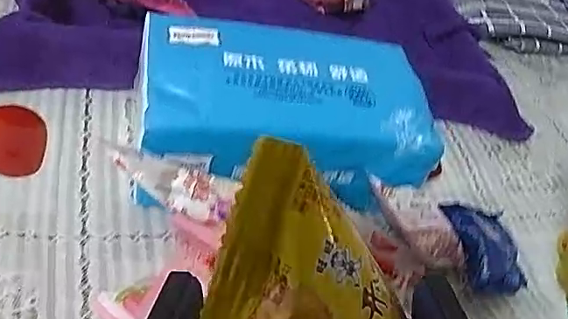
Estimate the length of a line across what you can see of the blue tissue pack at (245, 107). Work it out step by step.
Actual size: about 15.1 cm
Edges: (140, 93), (439, 134)
Size in the image = sqrt((439 - 140)^2 + (134 - 93)^2) = 302 px
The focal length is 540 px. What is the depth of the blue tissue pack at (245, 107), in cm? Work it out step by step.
Depth = focal length * actual size / size in the image = 540 * 15.1 / 302 = 27.0 cm
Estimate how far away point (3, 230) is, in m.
0.222
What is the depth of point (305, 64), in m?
0.277
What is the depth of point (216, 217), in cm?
22.6
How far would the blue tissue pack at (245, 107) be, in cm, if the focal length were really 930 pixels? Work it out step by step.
Depth = focal length * actual size / size in the image = 930 * 15.1 / 302 = 46.5 cm
